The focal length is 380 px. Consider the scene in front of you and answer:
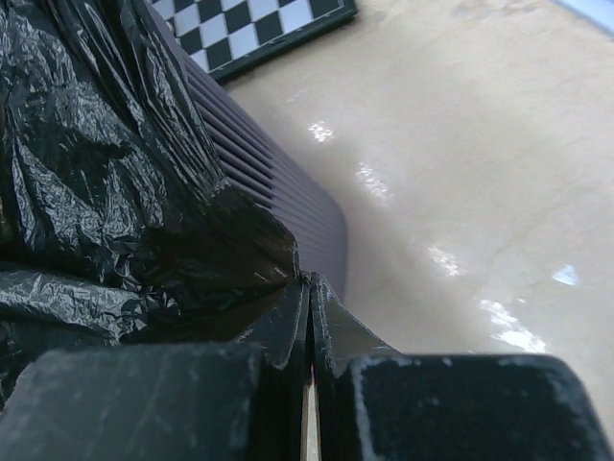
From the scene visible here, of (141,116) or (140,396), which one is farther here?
(141,116)

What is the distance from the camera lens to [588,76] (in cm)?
33.5

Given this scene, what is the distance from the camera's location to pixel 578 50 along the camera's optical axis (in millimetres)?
341

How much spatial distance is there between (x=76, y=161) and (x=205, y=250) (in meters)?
0.067

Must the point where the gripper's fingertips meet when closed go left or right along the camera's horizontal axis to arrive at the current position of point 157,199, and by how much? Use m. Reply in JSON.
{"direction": "left", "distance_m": 0.065}

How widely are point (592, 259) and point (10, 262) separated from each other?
40.3cm

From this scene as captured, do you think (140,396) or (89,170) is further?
(89,170)

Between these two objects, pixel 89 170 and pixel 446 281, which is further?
pixel 446 281

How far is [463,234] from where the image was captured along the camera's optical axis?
357 millimetres

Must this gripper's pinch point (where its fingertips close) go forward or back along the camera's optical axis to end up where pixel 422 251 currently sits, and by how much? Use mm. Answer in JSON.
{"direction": "forward", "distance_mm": 220}

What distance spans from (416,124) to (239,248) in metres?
0.282

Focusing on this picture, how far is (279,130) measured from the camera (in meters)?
0.444

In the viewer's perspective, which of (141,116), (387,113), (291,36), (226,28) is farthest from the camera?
(226,28)

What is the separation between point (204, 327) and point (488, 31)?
1.273 ft

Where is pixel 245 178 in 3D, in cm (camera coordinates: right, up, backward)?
(-3.8, 3.1, -20.4)

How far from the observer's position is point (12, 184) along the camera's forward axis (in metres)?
0.164

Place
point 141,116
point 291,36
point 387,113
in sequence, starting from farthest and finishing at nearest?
1. point 291,36
2. point 387,113
3. point 141,116

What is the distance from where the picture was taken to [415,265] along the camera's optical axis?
0.370 m

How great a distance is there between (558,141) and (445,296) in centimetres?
17.3

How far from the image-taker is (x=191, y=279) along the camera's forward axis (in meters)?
0.167

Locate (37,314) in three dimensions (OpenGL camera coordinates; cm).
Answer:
(-11.8, -3.3, -15.8)

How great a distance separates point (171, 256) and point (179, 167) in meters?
0.039

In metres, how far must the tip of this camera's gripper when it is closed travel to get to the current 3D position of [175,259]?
0.062

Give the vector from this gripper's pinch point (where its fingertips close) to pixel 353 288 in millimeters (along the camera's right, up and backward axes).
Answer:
(41, -36, -240)

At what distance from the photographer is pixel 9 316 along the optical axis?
0.524 ft

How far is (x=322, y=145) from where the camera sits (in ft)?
1.383

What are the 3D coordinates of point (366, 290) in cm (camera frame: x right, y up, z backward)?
(5.2, -5.5, -38.5)
